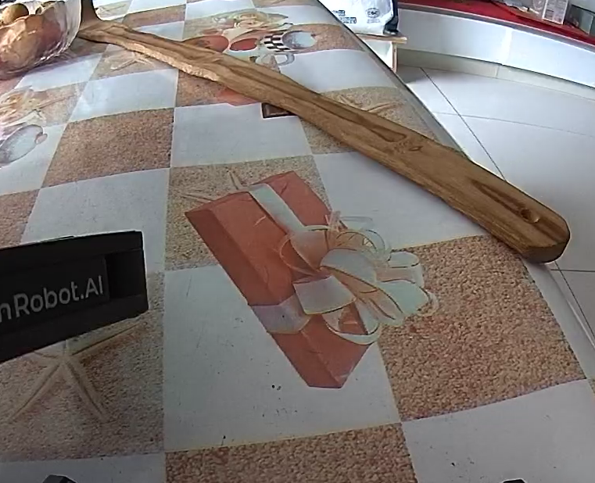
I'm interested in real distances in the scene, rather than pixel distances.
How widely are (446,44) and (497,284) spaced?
1.843 meters

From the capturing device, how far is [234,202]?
0.622ft

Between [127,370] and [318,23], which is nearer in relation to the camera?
[127,370]

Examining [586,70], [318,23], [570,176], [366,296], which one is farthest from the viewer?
[586,70]

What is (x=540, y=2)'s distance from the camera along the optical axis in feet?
5.693

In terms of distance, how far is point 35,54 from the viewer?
31.9 centimetres

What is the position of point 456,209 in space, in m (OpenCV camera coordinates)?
(0.061, -0.014, 0.180)

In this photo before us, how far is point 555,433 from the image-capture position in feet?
0.373

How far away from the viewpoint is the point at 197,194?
19.4 centimetres

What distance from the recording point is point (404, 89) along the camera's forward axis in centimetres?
27.9

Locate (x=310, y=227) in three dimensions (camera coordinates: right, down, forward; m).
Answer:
(0.005, -0.005, 0.178)

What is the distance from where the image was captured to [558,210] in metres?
1.169

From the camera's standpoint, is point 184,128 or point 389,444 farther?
point 184,128

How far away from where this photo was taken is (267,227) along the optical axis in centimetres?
17.8

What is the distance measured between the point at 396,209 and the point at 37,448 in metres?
0.150

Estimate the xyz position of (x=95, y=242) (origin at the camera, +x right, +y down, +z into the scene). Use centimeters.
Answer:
(-3.9, -0.1, 8.8)

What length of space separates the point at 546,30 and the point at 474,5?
0.307m

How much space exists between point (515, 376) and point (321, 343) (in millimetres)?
59

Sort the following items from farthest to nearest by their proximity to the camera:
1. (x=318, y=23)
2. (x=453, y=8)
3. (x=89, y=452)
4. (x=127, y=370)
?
(x=453, y=8) > (x=318, y=23) > (x=127, y=370) > (x=89, y=452)

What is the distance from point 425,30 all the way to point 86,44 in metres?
1.603

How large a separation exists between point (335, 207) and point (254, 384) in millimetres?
84

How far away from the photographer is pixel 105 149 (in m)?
0.223
